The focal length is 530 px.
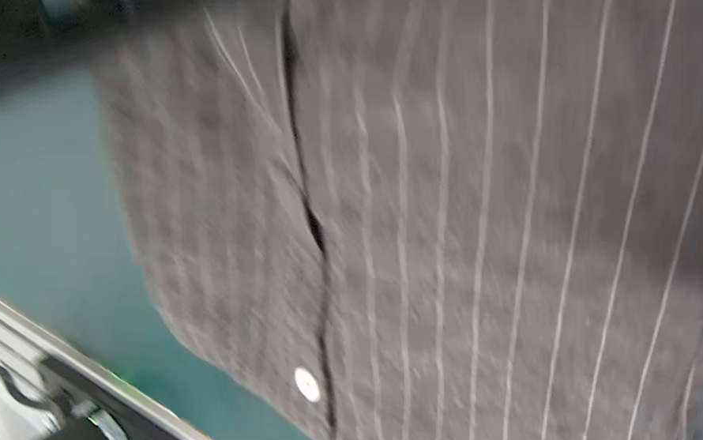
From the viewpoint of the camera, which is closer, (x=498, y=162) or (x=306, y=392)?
(x=498, y=162)

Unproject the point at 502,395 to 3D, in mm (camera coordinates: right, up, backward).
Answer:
(45, -48, -148)

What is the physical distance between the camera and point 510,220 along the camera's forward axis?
127 mm

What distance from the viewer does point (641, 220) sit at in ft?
0.357

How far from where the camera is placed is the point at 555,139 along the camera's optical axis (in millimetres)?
114

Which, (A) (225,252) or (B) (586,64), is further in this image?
(A) (225,252)

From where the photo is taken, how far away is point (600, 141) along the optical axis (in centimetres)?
10.8

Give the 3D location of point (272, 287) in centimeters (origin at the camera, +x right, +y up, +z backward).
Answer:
(-2.7, -2.4, -20.8)

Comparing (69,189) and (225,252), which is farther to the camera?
(69,189)

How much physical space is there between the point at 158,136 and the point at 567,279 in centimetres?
16.3

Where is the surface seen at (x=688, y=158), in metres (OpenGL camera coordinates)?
(0.070, 0.012, -0.099)

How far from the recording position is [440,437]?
0.169 metres

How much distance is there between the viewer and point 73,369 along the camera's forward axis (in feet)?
1.556

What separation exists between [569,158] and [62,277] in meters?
0.411

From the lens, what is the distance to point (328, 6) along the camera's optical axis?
0.142 meters

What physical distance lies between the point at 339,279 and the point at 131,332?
0.267 m

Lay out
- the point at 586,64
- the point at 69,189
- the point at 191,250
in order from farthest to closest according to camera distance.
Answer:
1. the point at 69,189
2. the point at 191,250
3. the point at 586,64

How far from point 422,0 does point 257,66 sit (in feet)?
0.198

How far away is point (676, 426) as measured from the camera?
0.392 ft

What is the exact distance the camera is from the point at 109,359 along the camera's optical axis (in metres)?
0.437

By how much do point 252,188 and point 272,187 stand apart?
12 millimetres

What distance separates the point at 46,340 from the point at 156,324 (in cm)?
18.3

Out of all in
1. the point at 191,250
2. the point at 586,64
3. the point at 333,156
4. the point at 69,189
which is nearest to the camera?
the point at 586,64
